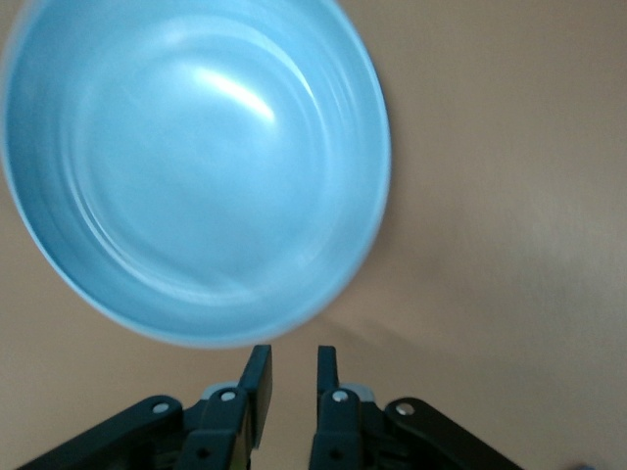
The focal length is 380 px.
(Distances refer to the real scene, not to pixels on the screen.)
I'd like to know the distance between the spot at pixel x=496, y=178 and the spot at pixel x=332, y=84.

It's about 9.8 centimeters.

Please determine how far apart the spot at pixel x=361, y=315 and the spot at pixel x=336, y=425 are.

Estimated: 12.5 centimeters.

If I'm looking through this camera, how far away is the blue plate near x=196, y=165?

Close to 20.7 centimeters.

